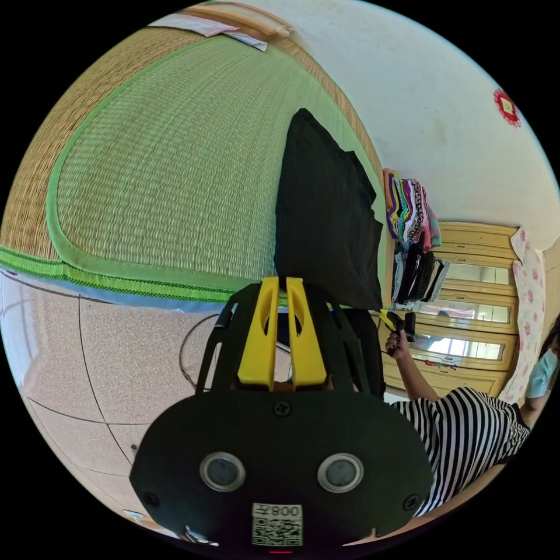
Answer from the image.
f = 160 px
Judging by eye, pixel 279,248 is 23.6 centimeters from the camera.
The distance separating pixel 279,248 and pixel 147,285 is roughly 17.6 centimeters.
The image puts pixel 185,357 at a depth of 67.8 centimeters.
Between pixel 415,227 and pixel 147,285, the one closer to the camera is pixel 147,285.
Along the camera's viewing axis, pixel 361,151 is 50.7 centimeters out.
